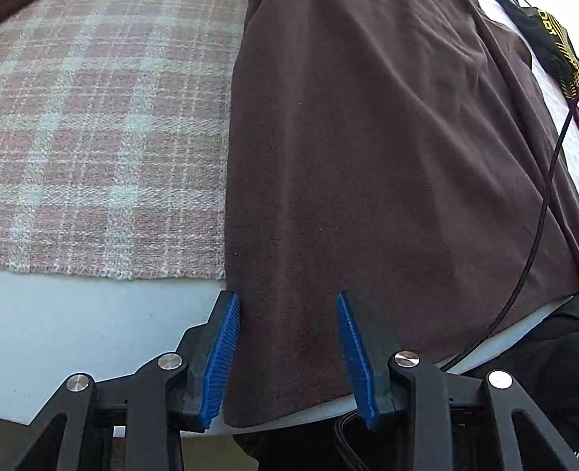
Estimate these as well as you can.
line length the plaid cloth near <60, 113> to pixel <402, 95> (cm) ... 18.3
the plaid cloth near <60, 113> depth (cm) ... 10.9
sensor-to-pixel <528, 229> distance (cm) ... 19.4
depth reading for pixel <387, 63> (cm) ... 17.1
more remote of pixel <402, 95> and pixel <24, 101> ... pixel <402, 95>
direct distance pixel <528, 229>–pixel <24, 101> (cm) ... 32.5
